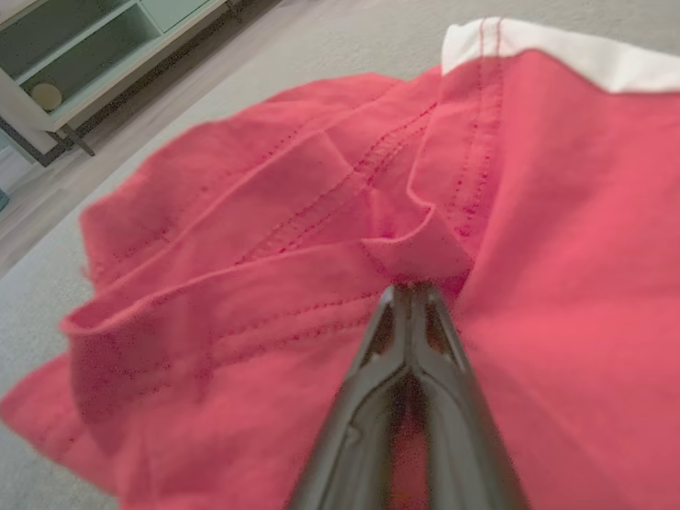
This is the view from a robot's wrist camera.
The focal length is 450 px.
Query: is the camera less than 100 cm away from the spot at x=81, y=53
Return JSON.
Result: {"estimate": false}
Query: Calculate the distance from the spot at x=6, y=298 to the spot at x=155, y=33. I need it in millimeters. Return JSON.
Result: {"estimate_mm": 1926}
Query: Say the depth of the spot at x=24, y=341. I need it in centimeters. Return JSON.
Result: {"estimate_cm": 28.4}
